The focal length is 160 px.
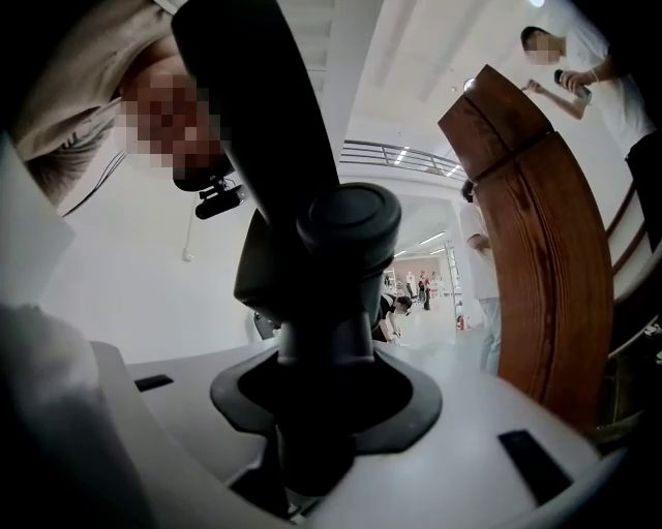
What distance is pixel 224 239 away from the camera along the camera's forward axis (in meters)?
1.607

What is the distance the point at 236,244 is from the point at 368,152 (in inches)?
111.51

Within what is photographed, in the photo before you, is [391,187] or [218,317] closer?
[218,317]

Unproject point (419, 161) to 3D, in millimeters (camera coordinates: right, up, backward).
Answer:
(1920, 2174, -2800)

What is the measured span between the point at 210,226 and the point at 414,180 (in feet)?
9.791

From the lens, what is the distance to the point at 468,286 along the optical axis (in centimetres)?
218.5

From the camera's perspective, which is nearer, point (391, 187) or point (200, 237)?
point (200, 237)

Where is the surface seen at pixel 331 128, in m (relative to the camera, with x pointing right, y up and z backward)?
(0.001, 1.280, -1.237)

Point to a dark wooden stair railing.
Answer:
(537,239)

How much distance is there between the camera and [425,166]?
2780mm

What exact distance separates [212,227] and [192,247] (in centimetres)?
39.4

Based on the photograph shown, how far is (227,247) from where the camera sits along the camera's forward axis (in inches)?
65.02

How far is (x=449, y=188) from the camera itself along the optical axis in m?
2.415

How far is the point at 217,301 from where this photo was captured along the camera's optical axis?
1.343 meters

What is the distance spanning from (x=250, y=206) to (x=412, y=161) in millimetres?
3374

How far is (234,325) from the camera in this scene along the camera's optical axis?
1593mm

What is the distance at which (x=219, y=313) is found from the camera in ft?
4.407

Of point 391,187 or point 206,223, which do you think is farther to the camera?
point 391,187
